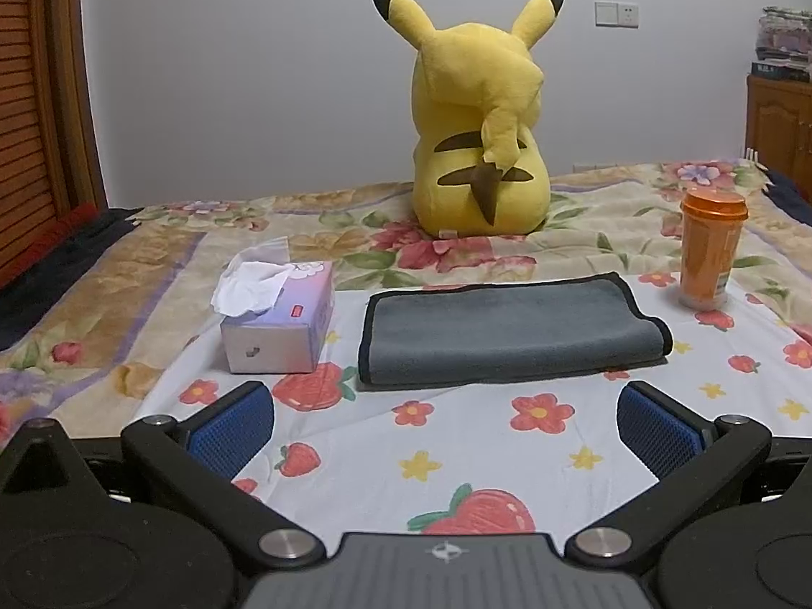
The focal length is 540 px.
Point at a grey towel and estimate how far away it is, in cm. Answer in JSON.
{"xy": [586, 324], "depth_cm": 54.2}
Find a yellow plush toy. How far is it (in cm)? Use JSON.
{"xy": [481, 175], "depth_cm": 81.3}
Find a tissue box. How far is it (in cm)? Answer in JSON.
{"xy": [282, 340], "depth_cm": 48.4}
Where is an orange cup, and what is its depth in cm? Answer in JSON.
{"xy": [713, 214], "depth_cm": 53.7}
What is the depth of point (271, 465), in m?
0.37
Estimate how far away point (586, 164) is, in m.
1.93
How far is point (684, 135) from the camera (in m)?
1.91
